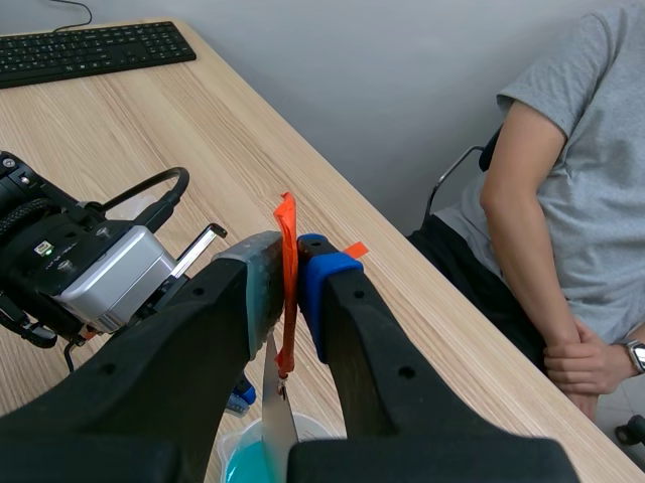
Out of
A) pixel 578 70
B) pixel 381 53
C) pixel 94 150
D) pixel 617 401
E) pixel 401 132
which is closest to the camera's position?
pixel 94 150

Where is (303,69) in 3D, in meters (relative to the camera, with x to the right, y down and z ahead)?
(-0.054, -0.378, 0.873)

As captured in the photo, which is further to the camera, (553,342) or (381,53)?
(381,53)

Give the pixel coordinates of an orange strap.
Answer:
(286, 216)

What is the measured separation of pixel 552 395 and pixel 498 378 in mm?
70

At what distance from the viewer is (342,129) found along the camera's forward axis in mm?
986

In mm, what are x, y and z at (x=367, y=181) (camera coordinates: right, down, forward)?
(110, -163, 1113)

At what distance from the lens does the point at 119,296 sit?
179 millimetres

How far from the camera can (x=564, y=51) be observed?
0.655 meters

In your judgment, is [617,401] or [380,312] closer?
[380,312]

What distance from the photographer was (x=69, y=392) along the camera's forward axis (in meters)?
0.059

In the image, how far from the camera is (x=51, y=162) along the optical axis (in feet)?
1.703

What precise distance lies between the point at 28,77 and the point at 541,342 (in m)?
0.938

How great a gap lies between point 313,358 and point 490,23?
73.9 centimetres

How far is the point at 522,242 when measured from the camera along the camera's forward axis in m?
0.654

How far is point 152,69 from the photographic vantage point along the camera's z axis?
0.685 metres

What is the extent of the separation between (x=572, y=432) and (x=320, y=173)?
46.6 cm

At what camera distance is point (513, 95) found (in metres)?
0.699
